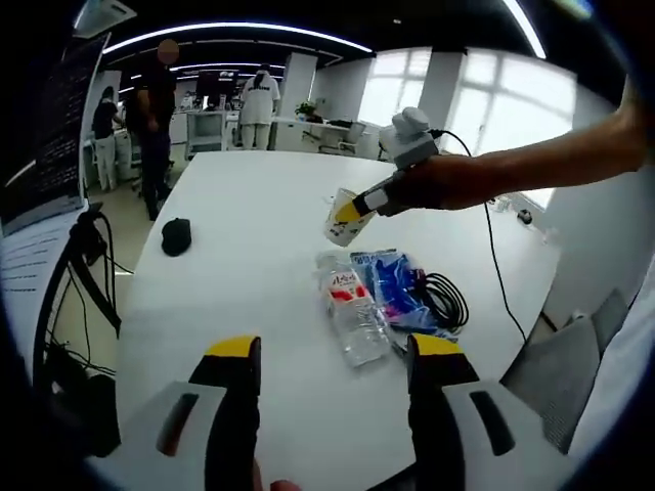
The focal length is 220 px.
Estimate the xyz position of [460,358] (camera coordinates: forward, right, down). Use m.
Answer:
(0.072, 0.055, 0.050)

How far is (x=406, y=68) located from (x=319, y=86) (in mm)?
3310

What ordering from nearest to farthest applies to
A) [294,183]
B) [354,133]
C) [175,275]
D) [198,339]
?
[198,339]
[175,275]
[294,183]
[354,133]

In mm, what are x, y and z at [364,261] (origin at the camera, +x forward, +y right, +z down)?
(377, 54, 30)

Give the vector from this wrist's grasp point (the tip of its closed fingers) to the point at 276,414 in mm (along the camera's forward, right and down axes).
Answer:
(41, -56, 125)

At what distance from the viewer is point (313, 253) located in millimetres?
395

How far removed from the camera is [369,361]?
0.786 feet

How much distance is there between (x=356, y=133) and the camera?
3005mm

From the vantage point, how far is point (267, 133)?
8.017ft

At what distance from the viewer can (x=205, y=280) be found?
284 mm

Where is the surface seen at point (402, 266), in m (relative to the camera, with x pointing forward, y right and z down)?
(0.359, 0.119, 0.038)

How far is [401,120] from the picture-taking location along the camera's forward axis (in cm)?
23.6

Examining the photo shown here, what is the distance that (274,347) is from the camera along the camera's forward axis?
0.760 feet

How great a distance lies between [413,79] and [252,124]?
9.065 ft

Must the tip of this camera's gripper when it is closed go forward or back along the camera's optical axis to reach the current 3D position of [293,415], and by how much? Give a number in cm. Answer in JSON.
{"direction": "forward", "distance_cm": 4.4}

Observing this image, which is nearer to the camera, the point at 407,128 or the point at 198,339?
the point at 198,339

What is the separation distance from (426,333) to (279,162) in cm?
81.9

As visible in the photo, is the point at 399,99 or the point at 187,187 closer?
the point at 187,187

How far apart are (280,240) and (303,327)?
19.1 centimetres

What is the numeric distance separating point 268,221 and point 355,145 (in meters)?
2.955

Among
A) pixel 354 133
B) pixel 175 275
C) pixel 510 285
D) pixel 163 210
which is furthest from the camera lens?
pixel 354 133

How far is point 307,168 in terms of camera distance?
82.0cm

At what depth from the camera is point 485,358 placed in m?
0.255

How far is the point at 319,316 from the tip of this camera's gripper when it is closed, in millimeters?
168

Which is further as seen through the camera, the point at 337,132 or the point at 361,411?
the point at 337,132

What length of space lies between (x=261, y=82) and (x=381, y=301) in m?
2.759

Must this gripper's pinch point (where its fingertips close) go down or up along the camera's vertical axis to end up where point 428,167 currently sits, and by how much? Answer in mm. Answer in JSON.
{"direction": "up", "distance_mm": 149}
